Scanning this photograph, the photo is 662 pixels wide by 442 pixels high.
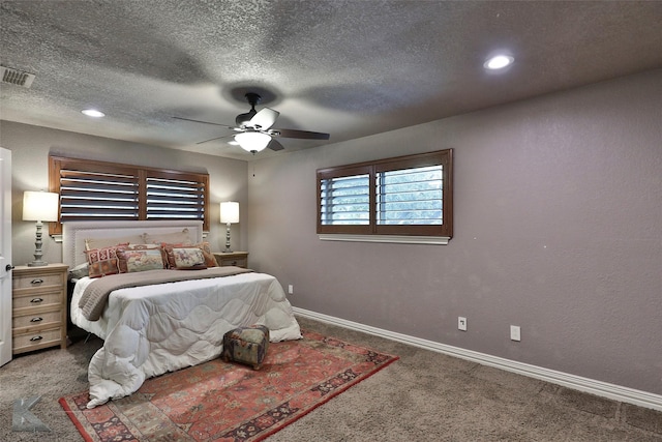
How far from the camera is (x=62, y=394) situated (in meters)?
2.59

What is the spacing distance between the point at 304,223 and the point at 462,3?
11.7 ft

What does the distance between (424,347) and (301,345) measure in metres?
1.28

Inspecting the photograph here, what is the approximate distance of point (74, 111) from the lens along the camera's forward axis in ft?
11.1

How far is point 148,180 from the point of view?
4.80 m

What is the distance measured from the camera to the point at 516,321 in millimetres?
3062

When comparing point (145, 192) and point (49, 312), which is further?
point (145, 192)

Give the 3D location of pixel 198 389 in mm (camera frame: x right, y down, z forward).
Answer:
(-1017, 1290, 2691)

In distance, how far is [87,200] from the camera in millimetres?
4301

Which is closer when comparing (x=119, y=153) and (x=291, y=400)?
(x=291, y=400)

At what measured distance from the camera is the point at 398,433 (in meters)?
2.17

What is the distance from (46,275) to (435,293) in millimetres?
3966

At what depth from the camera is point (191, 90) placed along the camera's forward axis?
2830mm

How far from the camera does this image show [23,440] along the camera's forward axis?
2043mm

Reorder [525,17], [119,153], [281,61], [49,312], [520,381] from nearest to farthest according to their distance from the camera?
[525,17]
[281,61]
[520,381]
[49,312]
[119,153]

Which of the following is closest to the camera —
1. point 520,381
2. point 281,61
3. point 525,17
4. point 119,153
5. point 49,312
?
point 525,17

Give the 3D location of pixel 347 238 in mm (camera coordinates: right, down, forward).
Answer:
(201, 221, 4414)

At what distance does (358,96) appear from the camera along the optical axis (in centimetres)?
298

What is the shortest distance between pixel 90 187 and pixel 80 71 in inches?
88.0

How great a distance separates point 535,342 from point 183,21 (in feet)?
11.2

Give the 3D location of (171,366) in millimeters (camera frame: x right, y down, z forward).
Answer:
(-1359, 1241, 2992)

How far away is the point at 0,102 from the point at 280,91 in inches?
101
